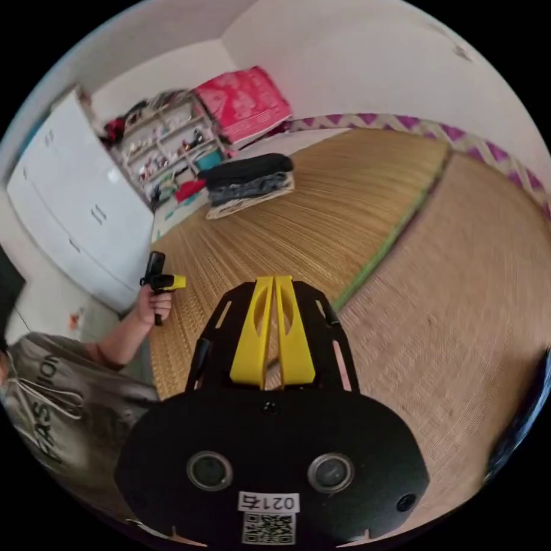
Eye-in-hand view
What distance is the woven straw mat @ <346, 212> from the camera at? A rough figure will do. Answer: 56 centimetres
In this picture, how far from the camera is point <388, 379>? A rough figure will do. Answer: 26 centimetres
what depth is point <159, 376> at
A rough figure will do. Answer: 42 centimetres
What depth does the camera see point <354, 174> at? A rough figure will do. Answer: 73 centimetres
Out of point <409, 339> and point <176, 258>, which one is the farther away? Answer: Point <176, 258>
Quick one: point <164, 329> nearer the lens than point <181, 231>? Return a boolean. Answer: True
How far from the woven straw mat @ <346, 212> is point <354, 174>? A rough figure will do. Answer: 36 centimetres
